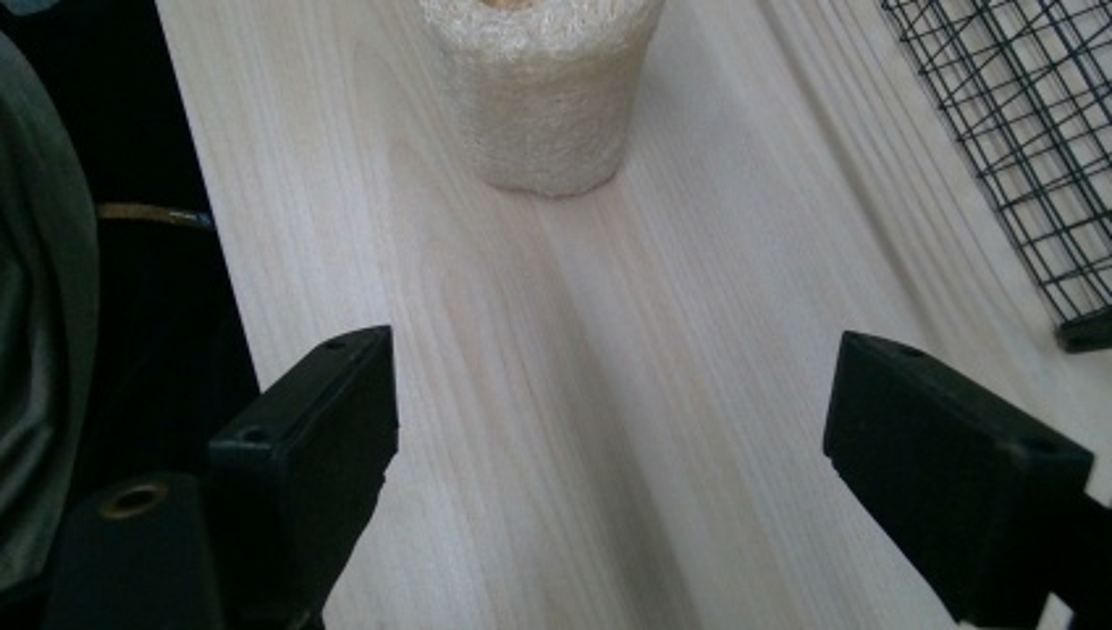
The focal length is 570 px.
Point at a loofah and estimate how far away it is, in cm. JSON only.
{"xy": [541, 59], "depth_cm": 12.3}
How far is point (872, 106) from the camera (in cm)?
19.2
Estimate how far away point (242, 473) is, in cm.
6.3
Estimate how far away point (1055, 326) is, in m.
0.18
